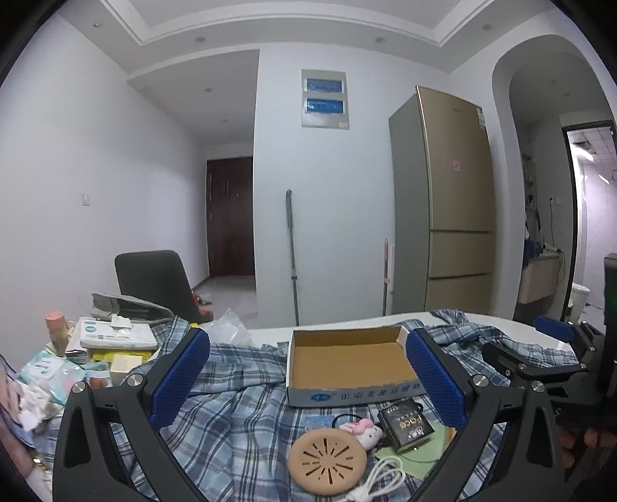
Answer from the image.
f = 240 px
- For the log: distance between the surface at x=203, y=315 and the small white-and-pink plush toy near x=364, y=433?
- About 44.5 inches.
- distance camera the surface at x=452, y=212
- The surface at x=452, y=212 sits about 41.4 inches away.
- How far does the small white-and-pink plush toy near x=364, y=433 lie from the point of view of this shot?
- 8.3 inches, roughly.
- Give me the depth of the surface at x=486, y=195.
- Around 41.4 inches.
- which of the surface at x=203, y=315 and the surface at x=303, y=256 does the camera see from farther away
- Looks like the surface at x=303, y=256.
